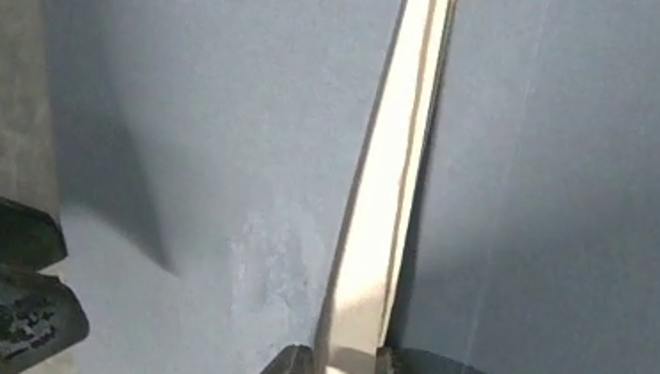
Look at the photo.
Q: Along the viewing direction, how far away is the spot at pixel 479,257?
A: Approximately 13.1 cm.
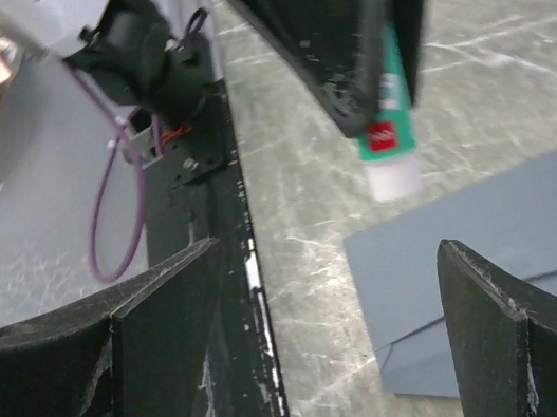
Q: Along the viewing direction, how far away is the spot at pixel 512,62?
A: Approximately 35.9 cm.
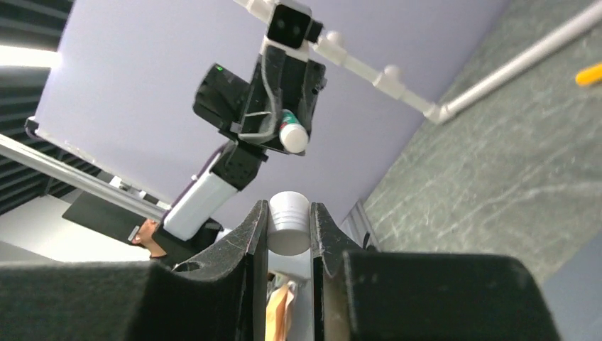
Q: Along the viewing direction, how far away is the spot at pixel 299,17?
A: Approximately 32.3 cm.
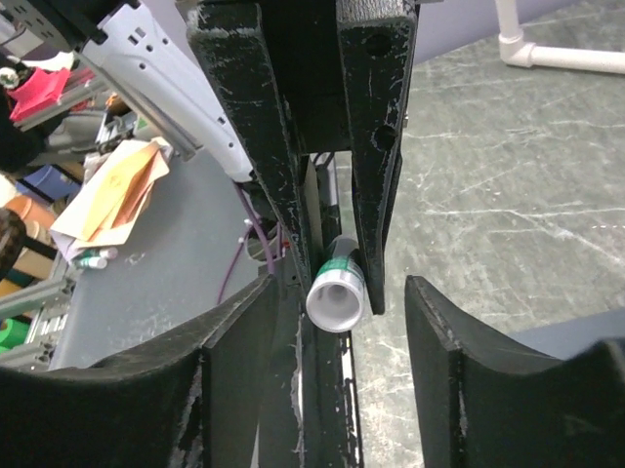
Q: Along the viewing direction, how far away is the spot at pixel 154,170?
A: Approximately 79.3 cm.
